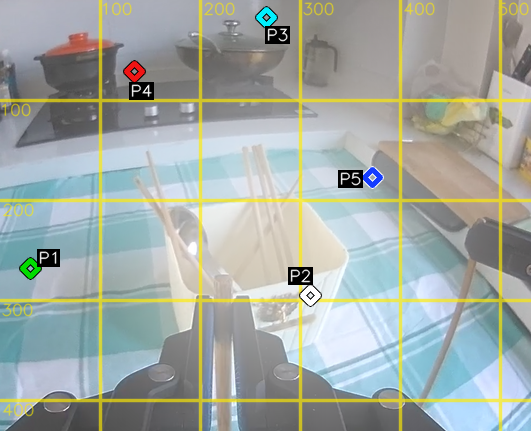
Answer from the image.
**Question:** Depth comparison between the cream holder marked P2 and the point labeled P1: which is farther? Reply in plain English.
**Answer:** The point labeled P1 is the farther one.

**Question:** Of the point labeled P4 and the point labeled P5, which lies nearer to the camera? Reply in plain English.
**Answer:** Going with the point labeled P5.

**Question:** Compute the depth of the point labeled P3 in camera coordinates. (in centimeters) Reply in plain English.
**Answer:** That's 110.4 cm.

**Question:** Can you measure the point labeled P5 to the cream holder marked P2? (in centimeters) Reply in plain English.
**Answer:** Just about 50.8 cm.

